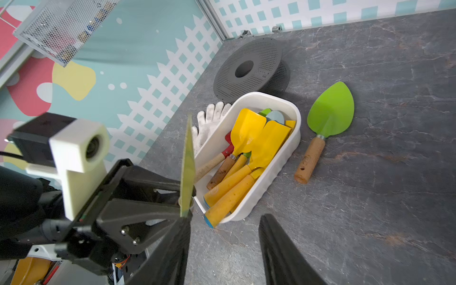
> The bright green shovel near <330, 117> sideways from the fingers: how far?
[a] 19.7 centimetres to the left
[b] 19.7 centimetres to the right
[b] 19.7 centimetres to the right
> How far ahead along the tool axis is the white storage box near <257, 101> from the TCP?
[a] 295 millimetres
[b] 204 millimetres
[a] 295 millimetres
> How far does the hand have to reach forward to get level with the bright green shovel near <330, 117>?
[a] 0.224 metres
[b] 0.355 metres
[a] 0.224 metres
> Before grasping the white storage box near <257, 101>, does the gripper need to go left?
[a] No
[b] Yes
[a] No
